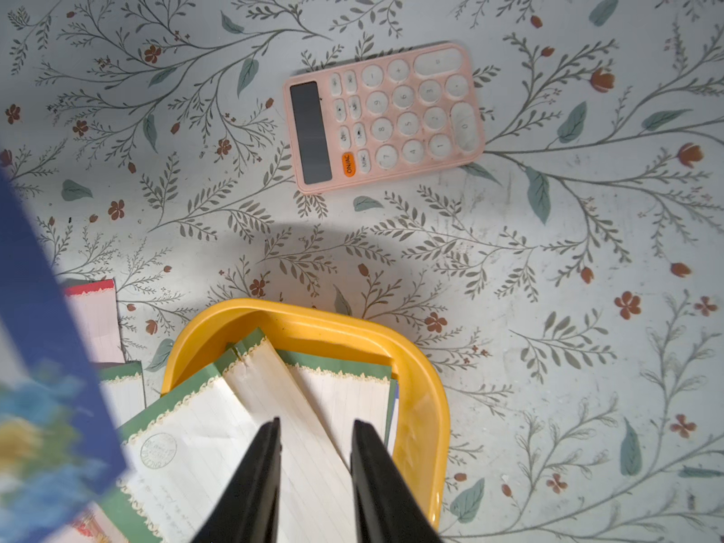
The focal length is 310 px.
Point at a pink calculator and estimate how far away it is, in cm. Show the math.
Position in the image: (383, 117)
Edges: (290, 139), (476, 99)
Size in the image = √((476 − 290)² + (139 − 99)²) = 190 px
Real size ≈ 14.0 cm
Depth = focal length × real size ÷ size in the image = 310 × 14.0 ÷ 190 = 22.8 cm
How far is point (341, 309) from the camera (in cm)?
23.6
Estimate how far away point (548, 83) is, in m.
0.226
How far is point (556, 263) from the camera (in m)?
0.219
